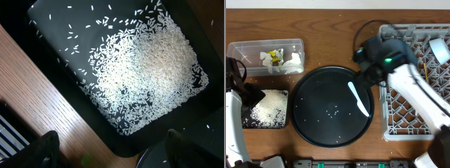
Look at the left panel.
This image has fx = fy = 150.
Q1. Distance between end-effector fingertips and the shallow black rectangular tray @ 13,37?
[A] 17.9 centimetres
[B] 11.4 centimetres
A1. [A] 17.9 centimetres

